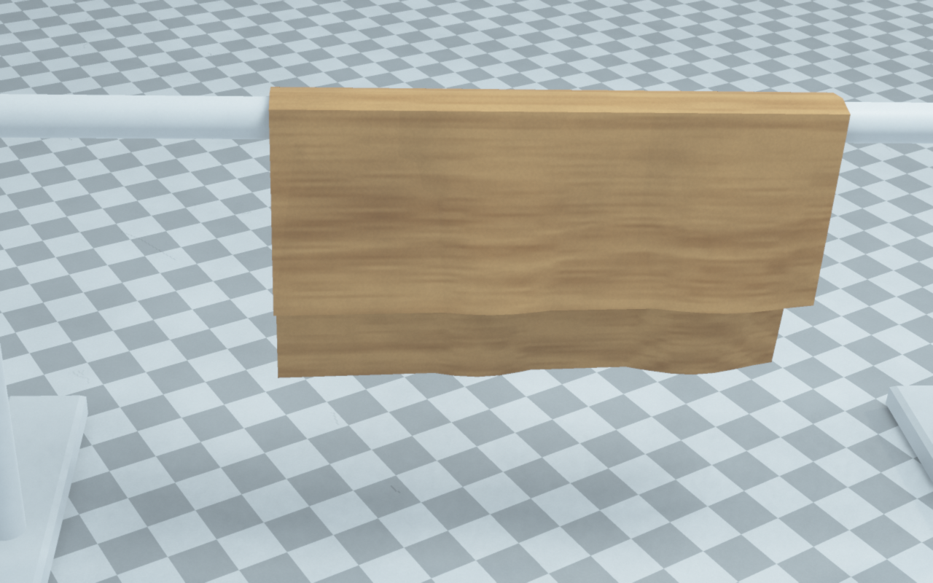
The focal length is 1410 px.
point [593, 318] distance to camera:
47 centimeters
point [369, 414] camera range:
56 centimeters
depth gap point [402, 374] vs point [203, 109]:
19 centimeters
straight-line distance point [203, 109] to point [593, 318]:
15 centimeters
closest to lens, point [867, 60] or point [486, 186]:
Point [486, 186]
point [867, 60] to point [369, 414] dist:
52 centimeters
